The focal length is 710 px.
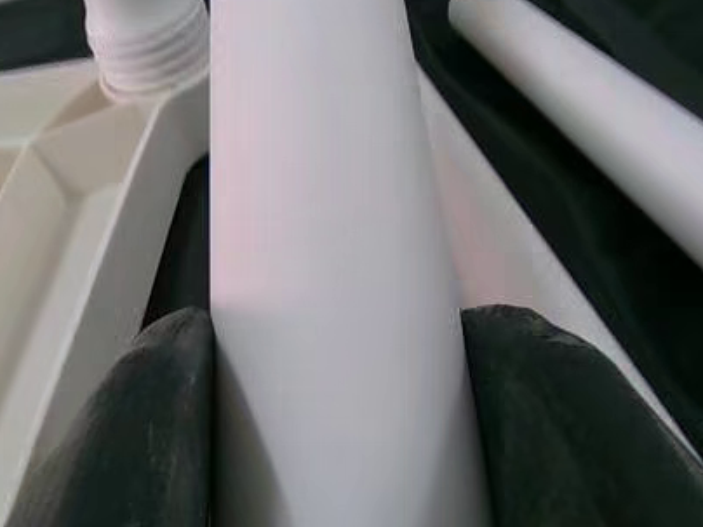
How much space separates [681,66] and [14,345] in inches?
9.17

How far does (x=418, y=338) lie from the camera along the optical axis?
8.5cm

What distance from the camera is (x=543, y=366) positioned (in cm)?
7.4

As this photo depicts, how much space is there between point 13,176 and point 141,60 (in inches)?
2.35

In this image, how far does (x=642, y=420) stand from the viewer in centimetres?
6.6

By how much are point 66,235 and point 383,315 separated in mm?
191

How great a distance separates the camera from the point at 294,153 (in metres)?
0.099

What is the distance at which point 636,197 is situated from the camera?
0.197 m

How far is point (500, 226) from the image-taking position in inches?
7.87

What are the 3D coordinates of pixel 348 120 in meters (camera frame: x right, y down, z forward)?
(-0.001, -0.021, 0.102)

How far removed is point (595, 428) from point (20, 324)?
0.648ft

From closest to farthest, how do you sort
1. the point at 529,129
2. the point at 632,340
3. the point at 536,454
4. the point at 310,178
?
the point at 536,454 < the point at 310,178 < the point at 632,340 < the point at 529,129

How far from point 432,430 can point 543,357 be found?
0.015 m

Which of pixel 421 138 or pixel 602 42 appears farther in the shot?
pixel 602 42

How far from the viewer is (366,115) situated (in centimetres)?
10.4

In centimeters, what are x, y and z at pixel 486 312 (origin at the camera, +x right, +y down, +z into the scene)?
(1.7, 0.6, 9.2)

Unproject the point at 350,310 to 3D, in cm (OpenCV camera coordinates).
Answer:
(0.0, 0.6, 8.5)

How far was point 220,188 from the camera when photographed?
0.104 metres

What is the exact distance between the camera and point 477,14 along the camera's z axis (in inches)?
10.40

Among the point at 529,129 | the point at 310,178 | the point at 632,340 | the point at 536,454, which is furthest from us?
the point at 529,129

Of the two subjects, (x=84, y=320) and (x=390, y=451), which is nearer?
(x=390, y=451)

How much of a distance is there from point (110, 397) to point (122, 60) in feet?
0.639

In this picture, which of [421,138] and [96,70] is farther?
[96,70]
